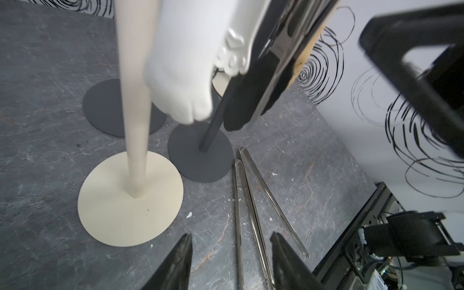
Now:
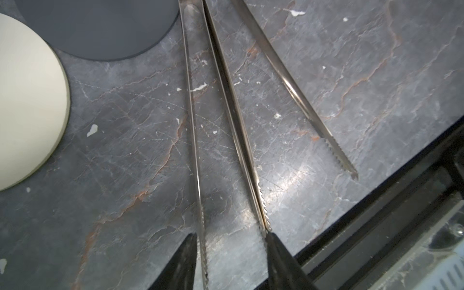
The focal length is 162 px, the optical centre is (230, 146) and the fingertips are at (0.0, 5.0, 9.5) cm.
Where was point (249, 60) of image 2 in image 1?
[257, 191]
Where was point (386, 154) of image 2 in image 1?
[318, 245]
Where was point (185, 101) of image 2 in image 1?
[231, 206]
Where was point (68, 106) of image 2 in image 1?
[181, 201]
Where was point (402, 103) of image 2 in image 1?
[320, 220]
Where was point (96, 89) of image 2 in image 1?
[194, 194]
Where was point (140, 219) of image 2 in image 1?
[207, 272]
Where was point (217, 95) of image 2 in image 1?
[245, 205]
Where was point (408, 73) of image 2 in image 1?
[319, 206]
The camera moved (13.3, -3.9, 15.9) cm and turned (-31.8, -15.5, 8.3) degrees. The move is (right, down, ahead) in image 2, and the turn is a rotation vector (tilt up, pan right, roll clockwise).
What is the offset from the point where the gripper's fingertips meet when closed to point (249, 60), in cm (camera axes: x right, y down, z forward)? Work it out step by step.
In image 1: (257, 191)
Lens distortion: small
With the camera's turn undone = (257, 191) rotated by (31.8, 15.5, -8.3) degrees = (307, 90)
Parallax in x = 307 - 249 = 58 px
Pixels from centre = 307 - 230 = 77 px
Depth = (focal length × move right - pixels from centre × move ahead) / parallax = (162 × 13.3 - 77 × 15.9) / 58 = (2154.6 - 1224.3) / 58 = 930.3 / 58 = 16.0 cm
Right of the camera ≈ 1.9 cm
Down from the camera ≈ -7.9 cm
From the fingertips = (right, down, depth) - fingertips = (1.9, -7.9, 16.0) - (0.0, 5.0, 9.5) = (1.9, -12.9, 6.5) cm
Is that point where the fingertips would close? no
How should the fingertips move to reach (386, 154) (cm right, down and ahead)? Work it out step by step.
In image 1: (318, 245)
Lens distortion: small, but non-square pixels can throw off triangulation
Depth by eye ≈ 17.3 cm
Right of the camera ≈ 16.7 cm
Down from the camera ≈ 0.7 cm
From the fingertips = (right, down, depth) - fingertips = (16.7, 0.7, 17.3) - (0.0, 5.0, 9.5) = (16.7, -4.3, 7.8) cm
Is that point where the fingertips would close? no
